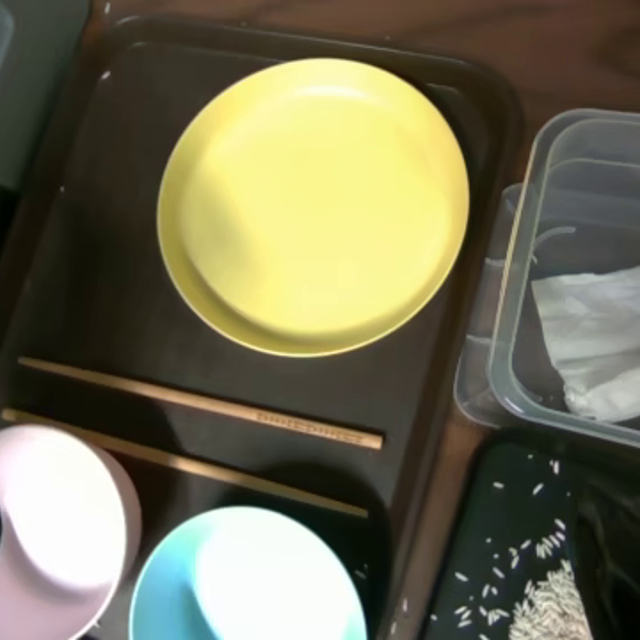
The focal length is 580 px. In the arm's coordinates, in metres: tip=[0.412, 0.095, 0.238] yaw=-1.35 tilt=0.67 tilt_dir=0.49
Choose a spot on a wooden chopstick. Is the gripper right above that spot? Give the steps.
Wooden chopstick: at (271, 418)
Spot straight below the gripper: (366, 468)
Offset right in the picture ≈ -0.055 m
Offset up in the picture ≈ 0.028 m
Picture right, in the arm's axes = (cos(yaw), sin(yaw)) = (cos(-1.35), sin(-1.35)) = (0.219, -0.976)
Picture up, in the arm's axes = (-sin(yaw), cos(yaw)) = (0.976, 0.219)
Move = offset right × picture right + offset up × picture up = -0.055 × (0.219, -0.976) + 0.028 × (0.976, 0.219) = (0.015, 0.060) m
Goal = tip + move = (0.412, 0.095) + (0.015, 0.060) = (0.427, 0.155) m
Distance to move = √(0.015² + 0.060²) = 0.062 m
Lined up (within 0.02 m)? 0.062 ≥ 0.02, so no
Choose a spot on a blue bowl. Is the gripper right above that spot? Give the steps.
Blue bowl: at (242, 578)
Spot straight below the gripper: (366, 468)
Offset right in the picture ≈ -0.069 m
Offset up in the picture ≈ -0.060 m
Picture right, in the arm's axes = (cos(yaw), sin(yaw)) = (cos(-1.35), sin(-1.35)) = (0.219, -0.976)
Picture up, in the arm's axes = (-sin(yaw), cos(yaw)) = (0.976, 0.219)
Move = offset right × picture right + offset up × picture up = -0.069 × (0.219, -0.976) + (-0.060) × (0.976, 0.219) = (-0.074, 0.054) m
Goal = tip + move = (0.412, 0.095) + (-0.074, 0.054) = (0.338, 0.149) m
Distance to move = √((-0.074)² + 0.054²) = 0.092 m
Lined up (within 0.02 m)? 0.092 ≥ 0.02, so no
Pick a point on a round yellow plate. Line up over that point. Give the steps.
Round yellow plate: at (313, 196)
Spot straight below the gripper: (366, 468)
Offset right in the picture ≈ -0.028 m
Offset up in the picture ≈ 0.164 m
Picture right, in the arm's axes = (cos(yaw), sin(yaw)) = (cos(-1.35), sin(-1.35)) = (0.219, -0.976)
Picture up, in the arm's axes = (-sin(yaw), cos(yaw)) = (0.976, 0.219)
Move = offset right × picture right + offset up × picture up = -0.028 × (0.219, -0.976) + 0.164 × (0.976, 0.219) = (0.154, 0.063) m
Goal = tip + move = (0.412, 0.095) + (0.154, 0.063) = (0.566, 0.158) m
Distance to move = √(0.154² + 0.063²) = 0.166 m
Already lined up (within 0.02 m)? 0.166 ≥ 0.02, so no
